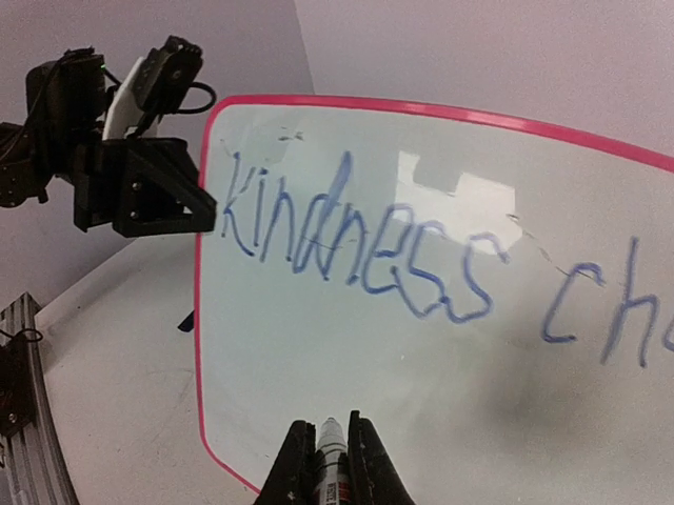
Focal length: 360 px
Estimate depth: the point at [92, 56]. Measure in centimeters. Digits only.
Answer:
23.0
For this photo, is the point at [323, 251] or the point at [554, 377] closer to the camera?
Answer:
point at [554, 377]
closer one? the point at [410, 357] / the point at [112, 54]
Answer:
point at [410, 357]
